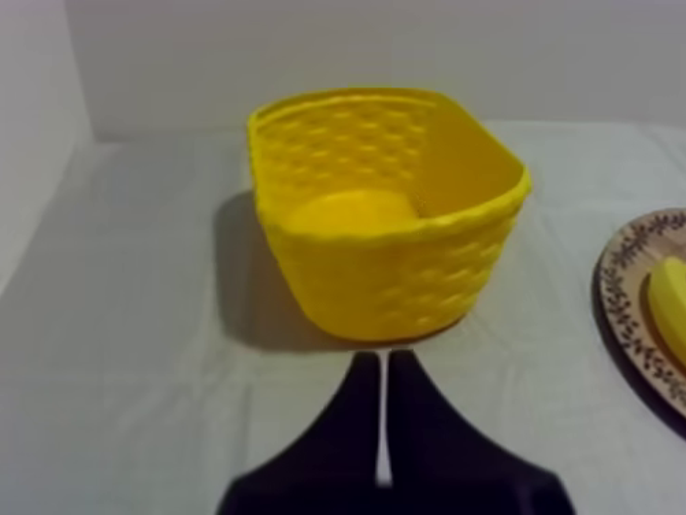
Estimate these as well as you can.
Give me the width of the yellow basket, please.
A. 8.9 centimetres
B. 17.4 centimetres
B
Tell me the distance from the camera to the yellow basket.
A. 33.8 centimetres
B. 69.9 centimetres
A
